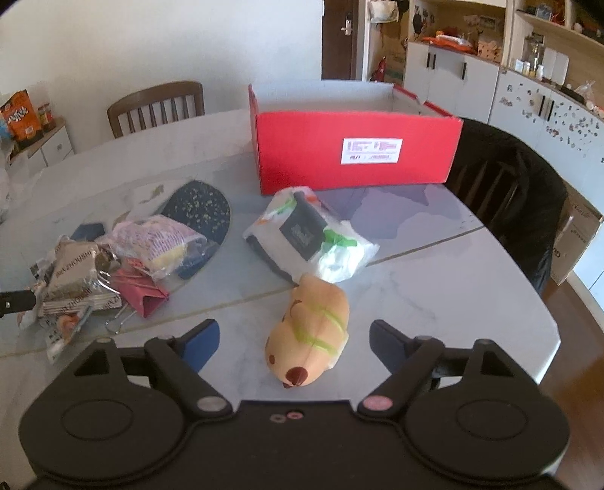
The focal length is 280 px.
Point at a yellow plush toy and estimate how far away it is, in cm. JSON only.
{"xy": [307, 344], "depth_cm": 16.6}
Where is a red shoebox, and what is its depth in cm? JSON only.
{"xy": [328, 133], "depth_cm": 29.9}
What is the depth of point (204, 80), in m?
1.060
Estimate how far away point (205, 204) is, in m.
0.344
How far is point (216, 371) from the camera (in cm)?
19.3
